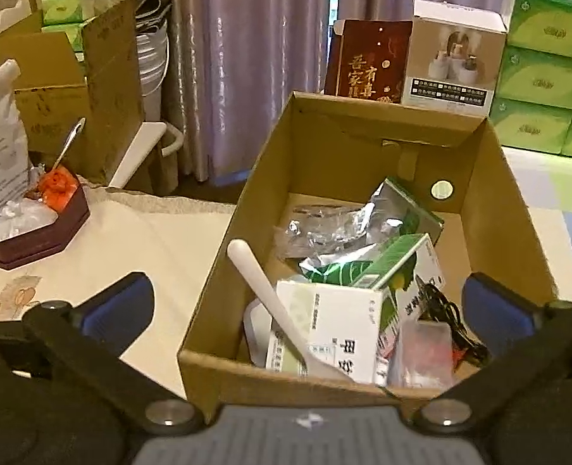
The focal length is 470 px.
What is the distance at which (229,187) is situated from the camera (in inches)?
73.40

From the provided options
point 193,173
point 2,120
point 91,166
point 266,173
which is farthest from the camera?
point 193,173

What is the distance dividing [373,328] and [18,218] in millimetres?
774

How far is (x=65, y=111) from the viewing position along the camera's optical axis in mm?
962

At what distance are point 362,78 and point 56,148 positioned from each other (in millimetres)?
744

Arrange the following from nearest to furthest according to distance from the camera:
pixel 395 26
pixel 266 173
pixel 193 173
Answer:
pixel 266 173
pixel 395 26
pixel 193 173

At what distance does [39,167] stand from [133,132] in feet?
1.216

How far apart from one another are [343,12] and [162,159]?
764mm

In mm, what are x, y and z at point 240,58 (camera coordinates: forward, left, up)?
(1589, 166, 611)

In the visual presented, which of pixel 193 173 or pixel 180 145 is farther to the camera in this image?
pixel 193 173

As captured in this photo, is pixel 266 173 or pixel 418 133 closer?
pixel 266 173

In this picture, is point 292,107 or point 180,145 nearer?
point 292,107

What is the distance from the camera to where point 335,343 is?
0.982 ft

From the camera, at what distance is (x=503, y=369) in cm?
7.2

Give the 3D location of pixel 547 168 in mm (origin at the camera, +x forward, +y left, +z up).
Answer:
(608, -379, 83)

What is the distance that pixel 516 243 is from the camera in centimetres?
33.0

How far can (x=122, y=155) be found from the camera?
120.0 cm

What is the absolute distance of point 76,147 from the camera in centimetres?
100.6

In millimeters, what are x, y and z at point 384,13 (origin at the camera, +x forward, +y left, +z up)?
(1384, -317, 701)

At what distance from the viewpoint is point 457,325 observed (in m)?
0.370

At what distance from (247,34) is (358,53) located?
107.7cm

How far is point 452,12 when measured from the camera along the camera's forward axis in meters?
0.576

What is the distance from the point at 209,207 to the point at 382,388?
2.599 feet
